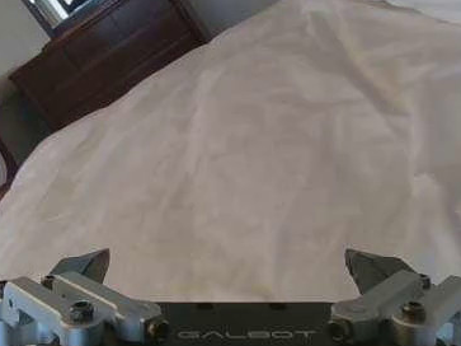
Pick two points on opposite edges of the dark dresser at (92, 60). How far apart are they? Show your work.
Real size: about 115.8 cm
Edges: (31, 100), (184, 2)
Apparent size = sqrt((184 - 31)^2 + (100 - 2)^2) = 182 px
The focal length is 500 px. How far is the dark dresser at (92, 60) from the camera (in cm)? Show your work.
Depth = focal length * real size / apparent size = 500 * 115.8 / 182 = 318.1 cm
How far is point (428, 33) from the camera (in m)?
0.652
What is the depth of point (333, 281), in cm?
38.4
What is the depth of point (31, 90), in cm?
316.5
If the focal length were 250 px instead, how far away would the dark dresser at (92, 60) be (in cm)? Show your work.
Depth = focal length * real size / apparent size = 250 * 115.8 / 182 = 159.1 cm
